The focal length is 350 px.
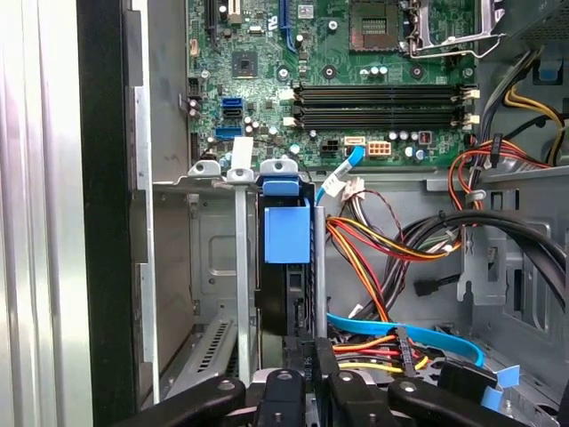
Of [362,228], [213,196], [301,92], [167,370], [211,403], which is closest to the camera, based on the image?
[211,403]

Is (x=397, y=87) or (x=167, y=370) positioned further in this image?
(x=397, y=87)

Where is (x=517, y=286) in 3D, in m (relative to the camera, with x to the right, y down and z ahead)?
(0.211, 0.062, 0.314)

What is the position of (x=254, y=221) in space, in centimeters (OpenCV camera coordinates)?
(-1.4, 0.2, 17.1)

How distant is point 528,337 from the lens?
0.794 ft

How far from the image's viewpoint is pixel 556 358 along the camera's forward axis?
0.713 ft

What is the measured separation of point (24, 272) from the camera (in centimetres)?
32.3

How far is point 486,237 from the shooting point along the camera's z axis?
0.870 ft

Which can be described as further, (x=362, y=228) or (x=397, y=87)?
(x=397, y=87)

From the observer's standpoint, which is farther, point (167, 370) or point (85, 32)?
point (167, 370)

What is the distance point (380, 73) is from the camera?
29.8 centimetres

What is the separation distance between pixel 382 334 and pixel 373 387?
0.375 ft

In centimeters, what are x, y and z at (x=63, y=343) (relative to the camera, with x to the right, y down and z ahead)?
(-20.8, 11.8, 32.7)

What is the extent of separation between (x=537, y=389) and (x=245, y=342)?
0.636 ft

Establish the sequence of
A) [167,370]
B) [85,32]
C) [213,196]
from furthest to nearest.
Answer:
[213,196], [167,370], [85,32]

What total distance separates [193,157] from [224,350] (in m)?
0.160

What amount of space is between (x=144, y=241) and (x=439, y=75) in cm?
27.9

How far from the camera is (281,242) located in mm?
165

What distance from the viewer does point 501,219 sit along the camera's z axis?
0.783 feet

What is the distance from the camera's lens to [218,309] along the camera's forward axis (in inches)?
12.68

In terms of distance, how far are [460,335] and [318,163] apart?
20.2cm

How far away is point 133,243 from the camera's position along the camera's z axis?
0.499 feet

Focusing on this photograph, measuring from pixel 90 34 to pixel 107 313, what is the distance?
0.117 meters
